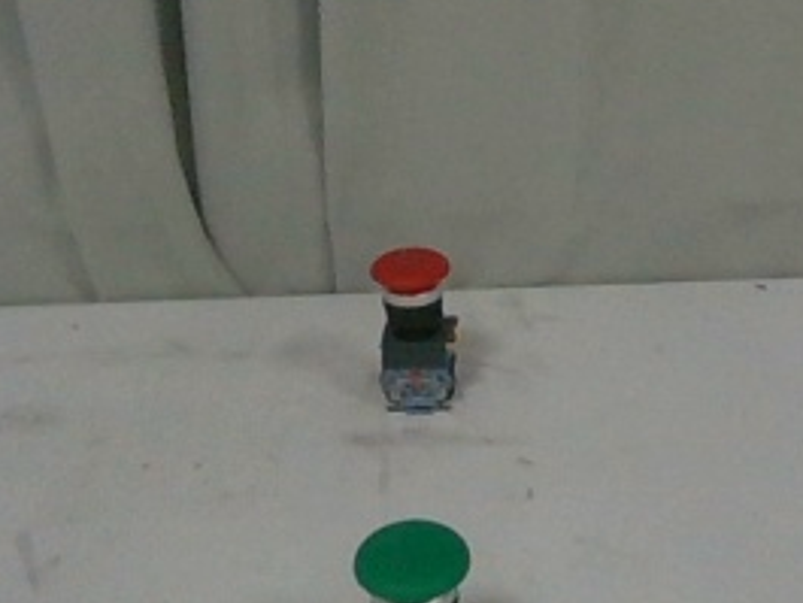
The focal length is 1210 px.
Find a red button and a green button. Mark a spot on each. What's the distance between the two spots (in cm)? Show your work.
Red button: pixel (413, 268), depth ≈ 58.2 cm
Green button: pixel (413, 562), depth ≈ 39.8 cm
Difference across the image ≈ 11.1 cm
Depth difference = 58.2 - 39.8 = 18.4 cm
Total distance = √(difference across the image² + depth difference²) = √(11.1² + 18.4²) = 21.5 cm
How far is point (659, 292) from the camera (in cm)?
70.8
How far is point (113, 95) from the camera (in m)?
0.618
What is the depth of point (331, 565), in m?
0.508
